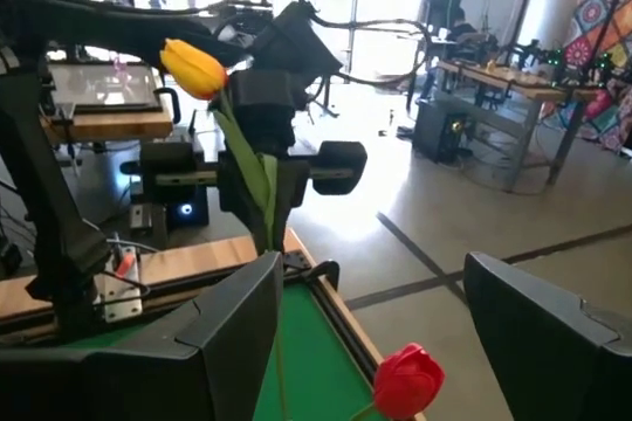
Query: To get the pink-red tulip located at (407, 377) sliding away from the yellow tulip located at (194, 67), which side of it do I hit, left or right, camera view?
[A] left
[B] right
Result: A
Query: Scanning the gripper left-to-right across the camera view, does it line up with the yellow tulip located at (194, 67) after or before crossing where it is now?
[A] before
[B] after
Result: A
